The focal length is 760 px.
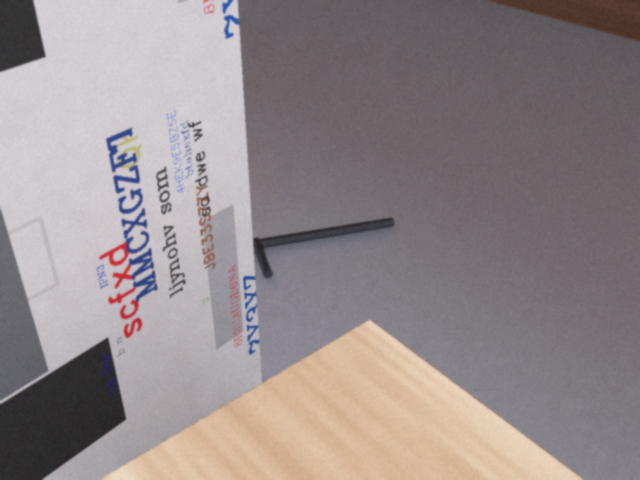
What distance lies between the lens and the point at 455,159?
0.997ft

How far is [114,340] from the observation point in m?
0.143

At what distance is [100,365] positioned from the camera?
14.2cm

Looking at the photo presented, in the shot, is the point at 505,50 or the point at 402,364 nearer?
the point at 402,364

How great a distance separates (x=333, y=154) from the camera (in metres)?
0.307

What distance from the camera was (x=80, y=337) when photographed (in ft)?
0.445

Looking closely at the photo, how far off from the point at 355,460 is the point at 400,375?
0.020m

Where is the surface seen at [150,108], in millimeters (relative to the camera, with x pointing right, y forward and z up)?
(-28, 127, 22)

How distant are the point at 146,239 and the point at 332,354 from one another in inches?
1.56

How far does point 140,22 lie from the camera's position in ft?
0.390

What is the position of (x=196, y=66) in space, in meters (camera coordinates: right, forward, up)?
(-0.021, 0.131, 0.030)

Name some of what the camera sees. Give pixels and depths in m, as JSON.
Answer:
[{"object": "hex key", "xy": [312, 236], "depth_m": 0.258}]

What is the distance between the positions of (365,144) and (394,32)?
0.128m

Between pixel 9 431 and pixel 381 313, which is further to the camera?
pixel 381 313

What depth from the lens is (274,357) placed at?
0.214 metres

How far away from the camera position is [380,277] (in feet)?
0.797

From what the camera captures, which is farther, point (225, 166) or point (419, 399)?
point (225, 166)
